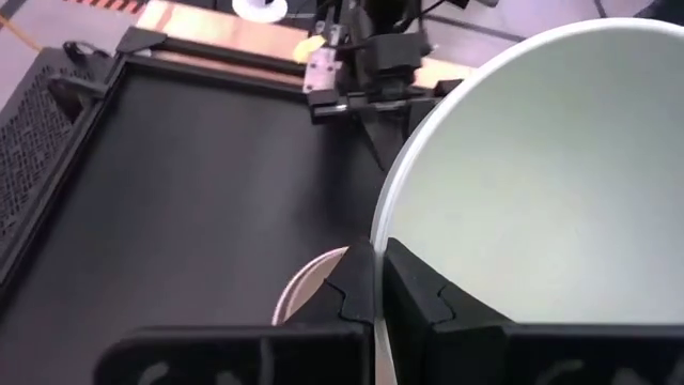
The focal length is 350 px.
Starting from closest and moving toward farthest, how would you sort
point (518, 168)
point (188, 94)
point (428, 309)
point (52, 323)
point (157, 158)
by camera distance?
point (428, 309)
point (518, 168)
point (52, 323)
point (157, 158)
point (188, 94)

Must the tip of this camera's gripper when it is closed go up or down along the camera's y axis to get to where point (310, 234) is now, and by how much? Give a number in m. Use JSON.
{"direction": "down", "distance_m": 0.036}

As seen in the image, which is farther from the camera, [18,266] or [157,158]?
[157,158]

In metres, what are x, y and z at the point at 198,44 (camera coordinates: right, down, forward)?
(-0.259, -0.267, 0.606)

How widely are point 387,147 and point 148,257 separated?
331 mm

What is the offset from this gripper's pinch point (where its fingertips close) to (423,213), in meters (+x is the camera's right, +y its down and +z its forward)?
(0.017, -0.013, 0.010)

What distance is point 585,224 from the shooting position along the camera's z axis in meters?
0.139

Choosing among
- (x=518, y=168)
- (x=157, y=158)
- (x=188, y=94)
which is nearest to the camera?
(x=518, y=168)

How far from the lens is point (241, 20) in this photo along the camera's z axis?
0.679 m

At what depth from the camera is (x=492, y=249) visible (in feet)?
0.446

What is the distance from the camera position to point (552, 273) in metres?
0.142

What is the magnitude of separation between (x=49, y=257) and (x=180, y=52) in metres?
0.382

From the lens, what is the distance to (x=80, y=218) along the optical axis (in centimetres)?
44.3

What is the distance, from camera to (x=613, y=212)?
0.453 ft

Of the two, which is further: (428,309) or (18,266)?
(18,266)

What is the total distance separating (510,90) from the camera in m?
0.112

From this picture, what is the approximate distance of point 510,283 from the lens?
14.0 centimetres

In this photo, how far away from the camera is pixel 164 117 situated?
54.0 cm

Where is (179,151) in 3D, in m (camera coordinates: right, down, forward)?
(-0.248, -0.067, 0.515)

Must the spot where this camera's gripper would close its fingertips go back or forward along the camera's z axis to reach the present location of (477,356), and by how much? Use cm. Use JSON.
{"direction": "back", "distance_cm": 6.6}

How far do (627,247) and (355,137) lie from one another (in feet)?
1.553

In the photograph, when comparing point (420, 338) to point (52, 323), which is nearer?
point (420, 338)

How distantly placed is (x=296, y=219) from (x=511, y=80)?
1.349 feet

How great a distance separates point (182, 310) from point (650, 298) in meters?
0.431

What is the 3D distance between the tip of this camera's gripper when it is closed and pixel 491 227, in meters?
0.053

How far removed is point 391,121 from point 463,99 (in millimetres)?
322

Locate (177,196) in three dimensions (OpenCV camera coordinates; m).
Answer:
(-0.233, 0.001, 0.482)
